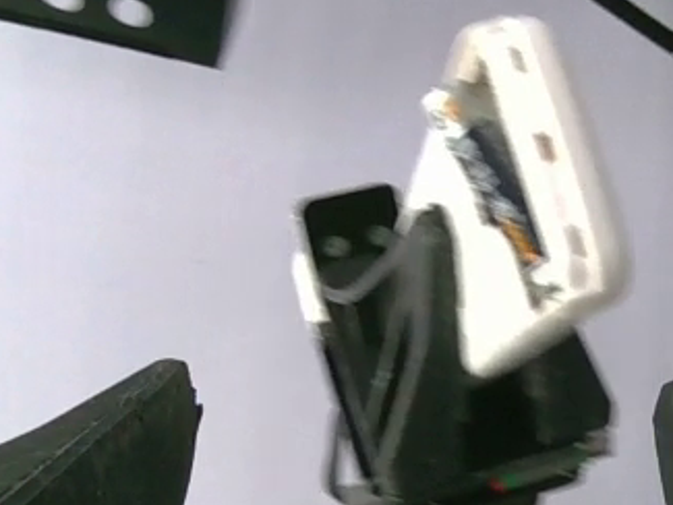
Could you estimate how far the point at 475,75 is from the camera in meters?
0.160

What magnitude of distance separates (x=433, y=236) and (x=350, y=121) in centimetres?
60.1

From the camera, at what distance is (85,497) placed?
10.7 cm

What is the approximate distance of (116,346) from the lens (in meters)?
0.720

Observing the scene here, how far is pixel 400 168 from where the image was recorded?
78.5 cm

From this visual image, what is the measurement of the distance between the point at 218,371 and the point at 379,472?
1.625 feet

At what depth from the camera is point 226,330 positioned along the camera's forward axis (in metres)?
0.737

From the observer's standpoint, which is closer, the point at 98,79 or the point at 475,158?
the point at 475,158

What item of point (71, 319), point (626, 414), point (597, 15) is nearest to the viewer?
point (71, 319)

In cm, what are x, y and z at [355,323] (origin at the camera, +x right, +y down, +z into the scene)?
(0.7, 2.3, 28.5)

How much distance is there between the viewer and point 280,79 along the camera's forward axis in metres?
0.786

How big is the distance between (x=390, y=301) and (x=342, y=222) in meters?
0.103

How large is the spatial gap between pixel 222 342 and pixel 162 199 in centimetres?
12.6

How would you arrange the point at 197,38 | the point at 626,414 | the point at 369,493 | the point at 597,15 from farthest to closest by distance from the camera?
the point at 597,15, the point at 626,414, the point at 197,38, the point at 369,493

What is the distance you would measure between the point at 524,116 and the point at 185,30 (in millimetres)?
497

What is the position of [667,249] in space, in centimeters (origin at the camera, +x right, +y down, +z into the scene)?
(31.1, -0.3, 81.1)

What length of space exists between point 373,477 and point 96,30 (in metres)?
0.447

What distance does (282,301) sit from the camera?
748 mm

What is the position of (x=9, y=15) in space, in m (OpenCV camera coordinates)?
(-0.207, -0.151, 0.608)

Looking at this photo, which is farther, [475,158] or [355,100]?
[355,100]

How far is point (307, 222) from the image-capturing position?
35.0cm

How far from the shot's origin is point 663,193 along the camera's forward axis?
82.3 centimetres

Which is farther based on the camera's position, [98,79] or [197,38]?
[98,79]
